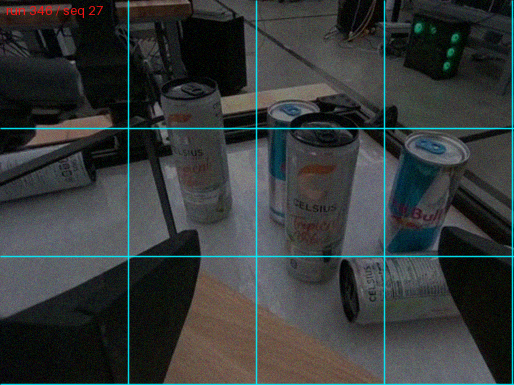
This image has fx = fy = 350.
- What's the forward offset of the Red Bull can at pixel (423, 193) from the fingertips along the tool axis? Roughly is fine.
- 17 cm.
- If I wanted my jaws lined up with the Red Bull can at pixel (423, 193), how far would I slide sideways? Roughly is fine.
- From here, 11 cm right.
